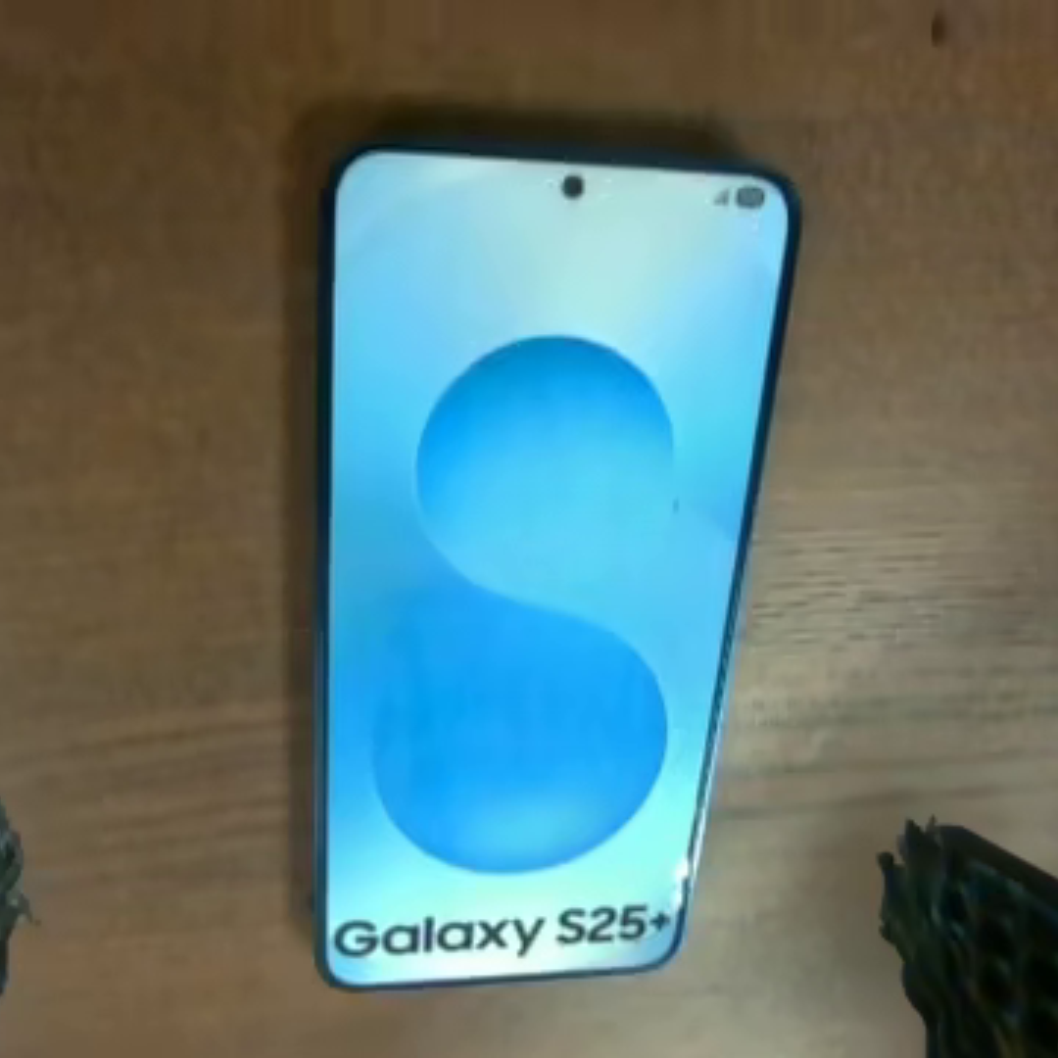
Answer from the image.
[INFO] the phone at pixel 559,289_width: 7 centimeters
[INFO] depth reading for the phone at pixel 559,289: 15 centimeters
